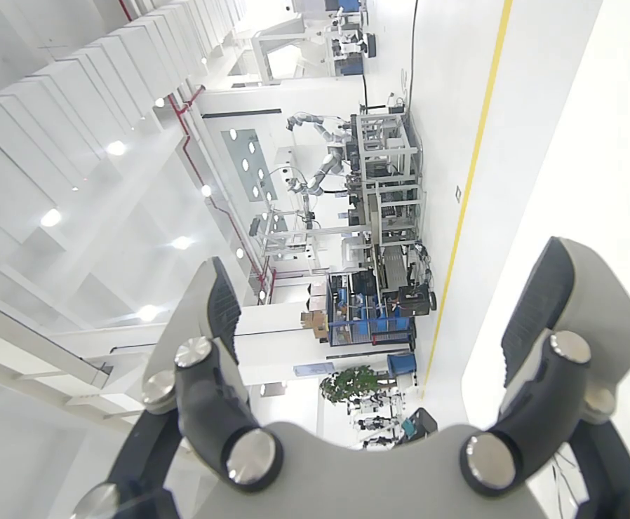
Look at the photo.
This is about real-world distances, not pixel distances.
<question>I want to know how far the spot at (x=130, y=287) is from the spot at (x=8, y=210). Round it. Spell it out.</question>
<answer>two hundred nineteen centimetres</answer>
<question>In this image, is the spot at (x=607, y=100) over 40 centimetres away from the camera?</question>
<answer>no</answer>
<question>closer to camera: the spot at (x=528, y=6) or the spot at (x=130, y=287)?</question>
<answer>the spot at (x=528, y=6)</answer>
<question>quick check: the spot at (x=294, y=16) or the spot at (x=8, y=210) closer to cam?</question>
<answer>the spot at (x=8, y=210)</answer>
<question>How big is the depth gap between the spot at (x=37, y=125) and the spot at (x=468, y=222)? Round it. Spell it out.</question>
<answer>sixty-one centimetres</answer>
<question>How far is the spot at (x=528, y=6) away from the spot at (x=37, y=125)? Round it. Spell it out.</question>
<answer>three hundred seventy-nine centimetres</answer>
